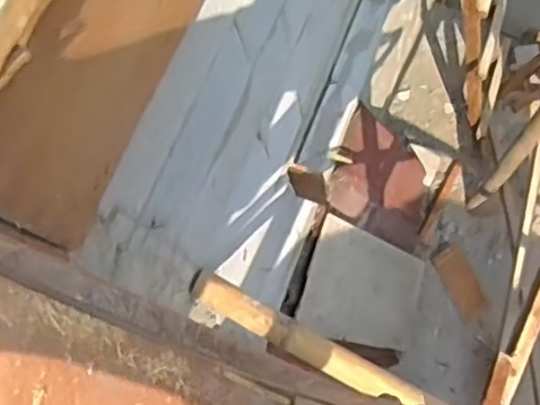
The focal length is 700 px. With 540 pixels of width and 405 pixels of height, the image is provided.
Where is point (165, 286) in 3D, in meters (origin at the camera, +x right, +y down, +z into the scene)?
(-0.191, 0.158, 1.404)

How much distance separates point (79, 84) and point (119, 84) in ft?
0.327

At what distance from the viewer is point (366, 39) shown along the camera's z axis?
286.1 centimetres

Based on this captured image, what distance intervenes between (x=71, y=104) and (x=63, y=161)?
74 mm

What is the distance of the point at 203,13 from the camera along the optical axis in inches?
44.20

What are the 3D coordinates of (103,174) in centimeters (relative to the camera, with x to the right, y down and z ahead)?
(-21.6, -4.0, 98.3)

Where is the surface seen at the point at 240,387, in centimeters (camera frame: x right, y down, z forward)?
(-1.6, 12.1, 47.7)

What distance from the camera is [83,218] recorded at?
96.7cm

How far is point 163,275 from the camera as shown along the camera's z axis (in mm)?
1374

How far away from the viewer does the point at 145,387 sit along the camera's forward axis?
48.3 centimetres

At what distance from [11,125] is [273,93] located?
3.165 ft

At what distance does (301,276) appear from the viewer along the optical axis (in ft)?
9.531

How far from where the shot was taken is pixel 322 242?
9.712 feet

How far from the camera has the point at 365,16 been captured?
9.039ft

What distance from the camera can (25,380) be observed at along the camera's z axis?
498 mm
